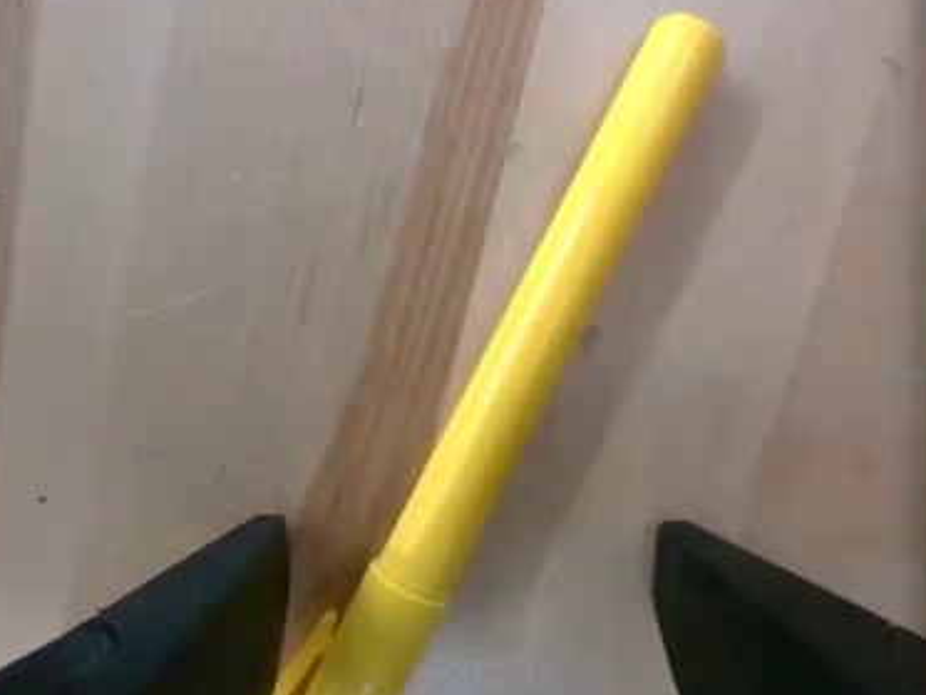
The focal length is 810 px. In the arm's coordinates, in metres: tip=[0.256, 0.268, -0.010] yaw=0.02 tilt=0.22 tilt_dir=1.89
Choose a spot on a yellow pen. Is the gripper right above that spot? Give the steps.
Yellow pen: at (480, 452)
Spot straight below the gripper: (484, 561)
Gap right in the image ~ -0.001 m
Gap up in the image ~ 0.018 m
Image right, in the arm's axes = (cos(yaw), sin(yaw)) = (cos(0.02), sin(0.02)) = (1.000, 0.020)
Image up, in the arm's axes = (-sin(yaw), cos(yaw)) = (-0.020, 1.000)
Move = gap right * image right + gap up * image up = -0.001 * (1.000, 0.020) + 0.018 * (-0.020, 1.000) = (-0.001, 0.018) m
Target = tip + move = (0.256, 0.268) + (-0.001, 0.018) = (0.255, 0.286) m
Length of the move = sqrt((-0.001)**2 + 0.018**2) = 0.018 m
Lined up (within 0.02 m)? 0.018 < 0.02, so yes
